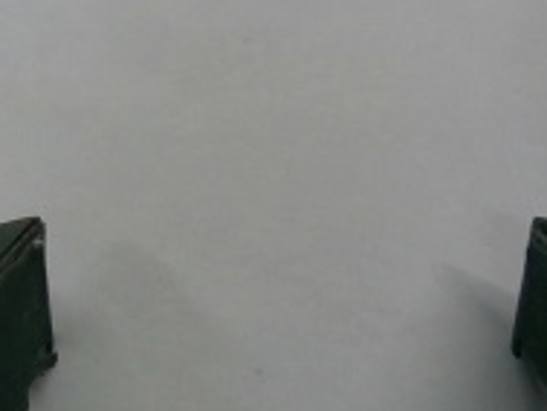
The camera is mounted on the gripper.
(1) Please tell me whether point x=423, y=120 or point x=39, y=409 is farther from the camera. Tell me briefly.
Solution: Point x=423, y=120 is the farther one.
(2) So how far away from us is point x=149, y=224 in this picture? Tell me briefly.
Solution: Roughly 114 mm from the viewpoint.
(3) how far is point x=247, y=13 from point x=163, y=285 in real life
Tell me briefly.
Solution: It comes to 68 mm.
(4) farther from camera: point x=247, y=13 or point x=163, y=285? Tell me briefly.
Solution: Point x=247, y=13 is deeper.
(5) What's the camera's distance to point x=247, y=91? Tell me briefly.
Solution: About 131 mm from the camera.
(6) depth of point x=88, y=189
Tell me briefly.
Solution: It's roughly 117 mm from the lens.
